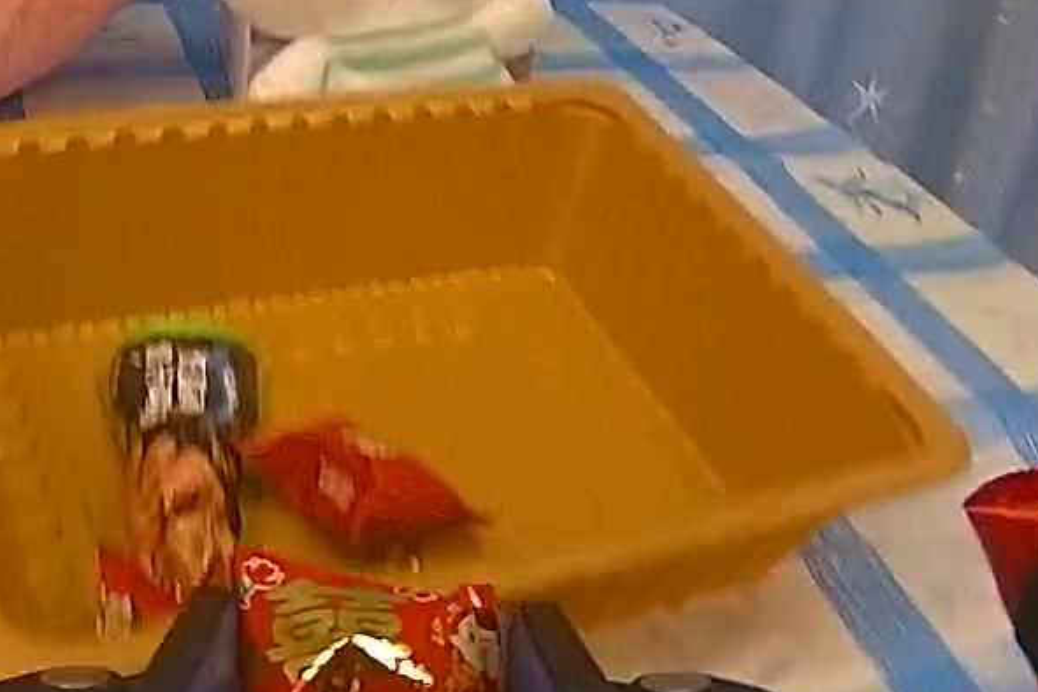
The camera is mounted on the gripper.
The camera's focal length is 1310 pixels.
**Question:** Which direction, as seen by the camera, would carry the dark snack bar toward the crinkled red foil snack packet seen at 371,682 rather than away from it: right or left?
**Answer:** right

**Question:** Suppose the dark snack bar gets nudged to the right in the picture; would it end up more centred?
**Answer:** yes

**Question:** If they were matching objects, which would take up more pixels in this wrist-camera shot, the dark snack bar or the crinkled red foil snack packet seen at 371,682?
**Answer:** the crinkled red foil snack packet

